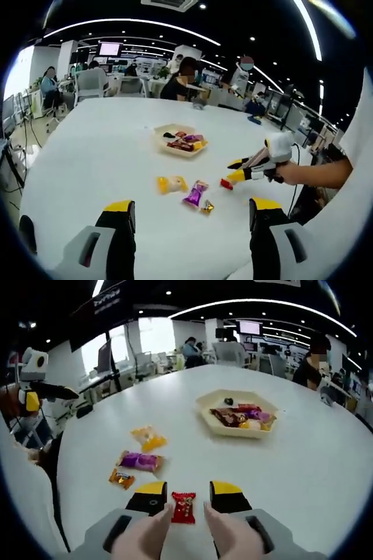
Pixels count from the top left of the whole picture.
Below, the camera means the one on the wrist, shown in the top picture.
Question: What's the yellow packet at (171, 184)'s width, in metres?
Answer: I'd say 0.042 m.

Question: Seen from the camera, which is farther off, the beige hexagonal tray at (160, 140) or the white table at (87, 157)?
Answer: The beige hexagonal tray sits farther back.

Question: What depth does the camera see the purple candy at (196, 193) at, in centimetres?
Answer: 28.1 cm.

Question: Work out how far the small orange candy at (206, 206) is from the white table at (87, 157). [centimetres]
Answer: 37.0 cm

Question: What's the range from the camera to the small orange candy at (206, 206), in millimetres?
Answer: 262 mm, roughly.

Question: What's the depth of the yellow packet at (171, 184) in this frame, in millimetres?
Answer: Roughly 287 mm.

